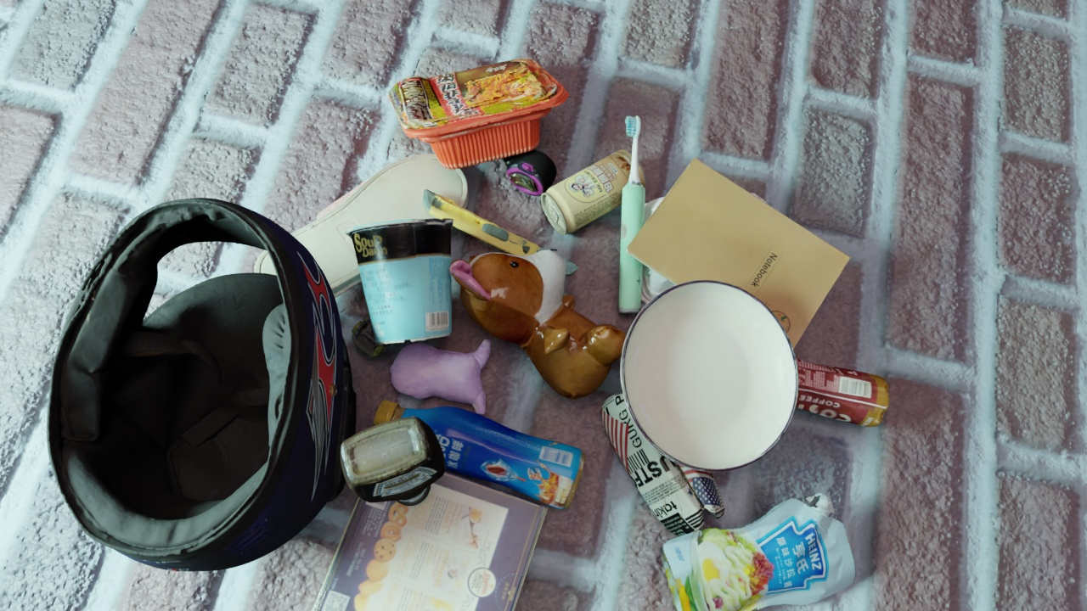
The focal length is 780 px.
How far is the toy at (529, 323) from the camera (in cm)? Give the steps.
Edge pixels: (456, 260), (589, 394)
Actual size ≈ 20.0 cm
Size in the image = √((589 − 456)² + (394 − 260)²) = 189 px
Depth = focal length × actual size / size in the image = 780 × 20.0 / 189 = 82.5 cm
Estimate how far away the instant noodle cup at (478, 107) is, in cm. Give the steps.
Edge pixels: (400, 124), (569, 95)
Actual size ≈ 19.8 cm
Size in the image = √((569 − 400)² + (124 − 95)²) = 171 px
Depth = focal length × actual size / size in the image = 780 × 19.8 / 171 = 90.3 cm
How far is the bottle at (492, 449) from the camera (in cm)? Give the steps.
Edge pixels: (376, 413), (577, 482)
Actual size ≈ 22.0 cm
Size in the image = √((577 − 376)² + (482 − 413)²) = 213 px
Depth = focal length × actual size / size in the image = 780 × 22.0 / 213 = 80.6 cm
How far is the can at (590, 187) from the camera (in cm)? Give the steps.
Edge pixels: (544, 213), (630, 167)
Actual size ≈ 11.4 cm
Size in the image = √((630 − 544)² + (213 − 167)²) = 98 px
Depth = focal length × actual size / size in the image = 780 × 11.4 / 98 = 90.7 cm
